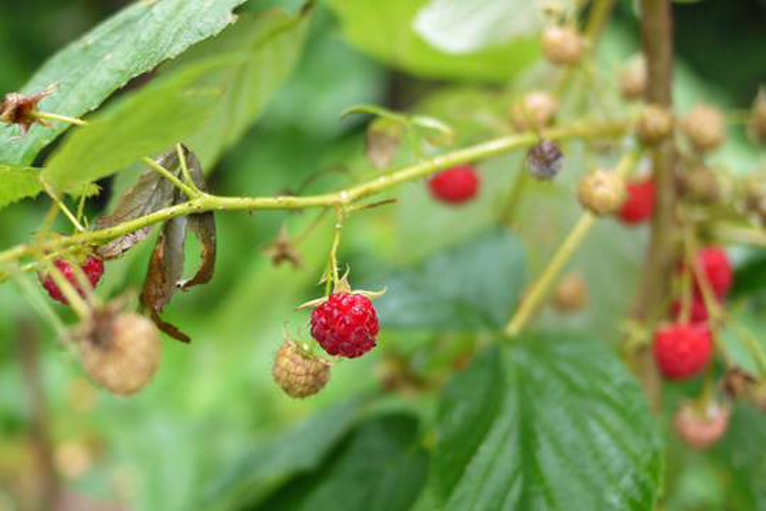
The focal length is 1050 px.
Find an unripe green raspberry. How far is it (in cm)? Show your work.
Position in the image: (121, 352)
Opposite edges: (97, 383), (149, 320)
Size in the image = √((149 − 97)² + (383 − 320)²) = 82 px
Physical size ≈ 1.5 cm
Depth = focal length × physical size / size in the image = 1050 × 1.5 / 82 = 19.2 cm
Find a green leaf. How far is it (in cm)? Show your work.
Position in the image: (134, 128)
Opposite edges: (47, 179), (226, 63)
Size in the image = √((226 − 47)² + (179 − 63)²) = 213 px
Physical size ≈ 4.1 cm
Depth = focal length × physical size / size in the image = 1050 × 4.1 / 213 = 20.2 cm
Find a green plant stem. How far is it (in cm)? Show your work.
Position in the image: (562, 257)
Opposite edges: (508, 335), (637, 149)
Size in the image = √((637 − 508)² + (335 − 149)²) = 226 px
Physical size ≈ 6.6 cm
Depth = focal length × physical size / size in the image = 1050 × 6.6 / 226 = 30.7 cm
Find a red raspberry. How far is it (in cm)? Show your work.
Position in the image: (345, 324)
Opposite edges: (311, 318), (378, 331)
Size in the image = √((378 − 311)² + (331 − 318)²) = 68 px
Physical size ≈ 1.5 cm
Depth = focal length × physical size / size in the image = 1050 × 1.5 / 68 = 23.2 cm
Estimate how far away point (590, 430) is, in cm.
27.0
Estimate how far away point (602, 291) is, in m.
0.387
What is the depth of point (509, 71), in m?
0.433
